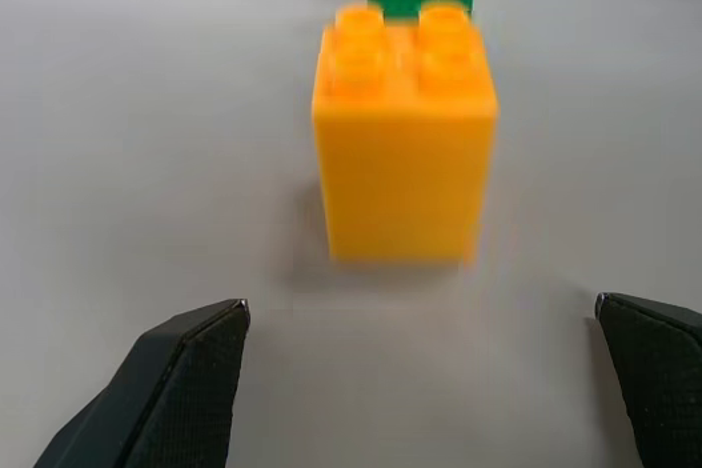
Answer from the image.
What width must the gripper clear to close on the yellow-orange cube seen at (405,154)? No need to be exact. 3 cm
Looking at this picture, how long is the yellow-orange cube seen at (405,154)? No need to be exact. 5 cm
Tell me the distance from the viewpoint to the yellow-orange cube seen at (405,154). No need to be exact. 9 cm
